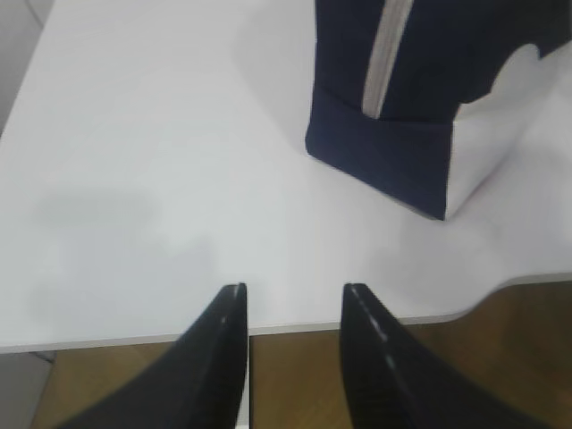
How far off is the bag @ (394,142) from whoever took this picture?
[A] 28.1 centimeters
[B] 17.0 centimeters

A

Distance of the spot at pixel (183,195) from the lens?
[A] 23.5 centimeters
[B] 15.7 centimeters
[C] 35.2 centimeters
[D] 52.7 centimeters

C

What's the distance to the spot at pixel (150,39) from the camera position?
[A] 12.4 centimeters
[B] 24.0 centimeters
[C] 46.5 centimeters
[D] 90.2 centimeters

C

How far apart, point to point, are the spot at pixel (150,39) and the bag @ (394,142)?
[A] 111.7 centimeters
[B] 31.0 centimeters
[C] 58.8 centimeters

B

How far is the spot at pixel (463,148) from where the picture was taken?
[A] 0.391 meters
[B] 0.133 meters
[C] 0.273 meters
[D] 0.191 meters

C

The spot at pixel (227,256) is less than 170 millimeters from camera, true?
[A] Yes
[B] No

B

